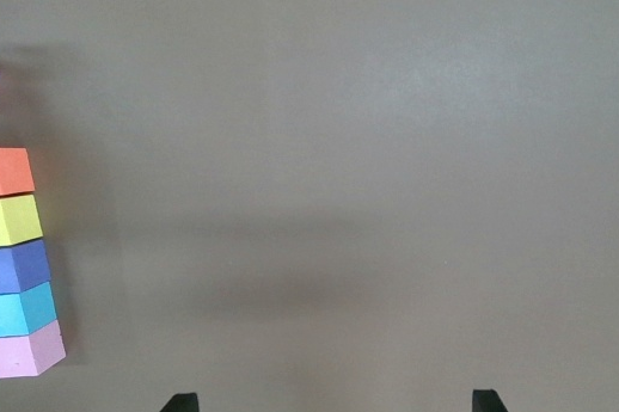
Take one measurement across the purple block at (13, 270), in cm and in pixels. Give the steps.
Actual size ~ 5.9 cm
Endpoints: (10, 247), (17, 291)
Size in pixels = sqrt((17 - 10)**2 + (291 - 247)**2) = 45 px
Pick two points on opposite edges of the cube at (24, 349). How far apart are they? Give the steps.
Actual size ~ 5.9 cm
Endpoints: (21, 335), (32, 376)
Size in pixels = sqrt((32 - 21)**2 + (376 - 335)**2) = 42 px
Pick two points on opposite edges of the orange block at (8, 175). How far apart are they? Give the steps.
Actual size ~ 6.0 cm
Endpoints: (8, 148), (8, 194)
Size in pixels = 194 - 148 = 46 px
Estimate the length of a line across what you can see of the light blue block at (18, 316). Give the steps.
Actual size ~ 5.6 cm
Endpoints: (13, 294), (22, 334)
Size in pixels = sqrt((22 - 13)**2 + (334 - 294)**2) = 41 px
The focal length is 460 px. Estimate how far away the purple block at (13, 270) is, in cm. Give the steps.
Depth = focal length * actual size / size in pixels = 460 * 5.9 / 45 = 60.3 cm
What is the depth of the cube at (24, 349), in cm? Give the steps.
Depth = focal length * actual size / size in pixels = 460 * 5.9 / 42 = 64.6 cm
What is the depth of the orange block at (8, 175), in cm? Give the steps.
Depth = focal length * actual size / size in pixels = 460 * 6.0 / 46 = 60.0 cm
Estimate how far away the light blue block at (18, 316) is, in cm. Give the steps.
Depth = focal length * actual size / size in pixels = 460 * 5.6 / 41 = 62.8 cm
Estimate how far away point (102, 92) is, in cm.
61.8
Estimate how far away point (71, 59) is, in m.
0.610
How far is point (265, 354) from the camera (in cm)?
69.0
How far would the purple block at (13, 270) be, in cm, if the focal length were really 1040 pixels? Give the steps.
Depth = focal length * actual size / size in pixels = 1040 * 5.9 / 45 = 136.4 cm
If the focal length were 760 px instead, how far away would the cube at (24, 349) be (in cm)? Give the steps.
Depth = focal length * actual size / size in pixels = 760 * 5.9 / 42 = 106.8 cm
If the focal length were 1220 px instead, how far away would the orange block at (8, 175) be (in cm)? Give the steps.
Depth = focal length * actual size / size in pixels = 1220 * 6.0 / 46 = 159.1 cm
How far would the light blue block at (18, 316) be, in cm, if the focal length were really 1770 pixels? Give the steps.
Depth = focal length * actual size / size in pixels = 1770 * 5.6 / 41 = 241.8 cm
